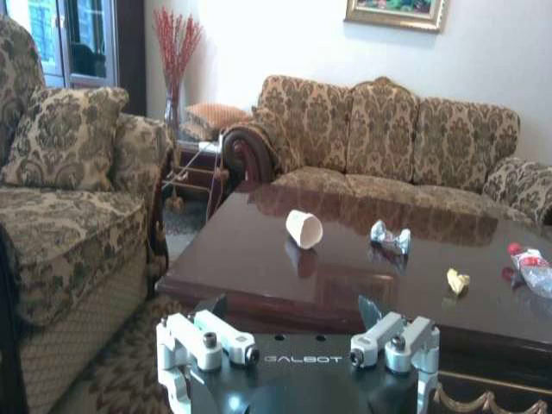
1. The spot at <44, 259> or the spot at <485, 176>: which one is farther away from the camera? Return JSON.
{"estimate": "spot at <485, 176>"}
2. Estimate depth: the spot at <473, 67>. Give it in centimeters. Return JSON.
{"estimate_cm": 240.4}
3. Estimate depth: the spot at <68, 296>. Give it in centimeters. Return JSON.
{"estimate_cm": 82.8}
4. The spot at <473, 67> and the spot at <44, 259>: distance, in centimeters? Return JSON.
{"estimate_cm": 301.1}
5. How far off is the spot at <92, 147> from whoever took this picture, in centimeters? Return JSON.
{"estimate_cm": 118.2}
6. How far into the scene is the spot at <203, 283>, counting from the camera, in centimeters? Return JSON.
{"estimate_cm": 59.9}
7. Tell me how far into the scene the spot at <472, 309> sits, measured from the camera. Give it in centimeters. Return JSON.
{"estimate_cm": 62.6}
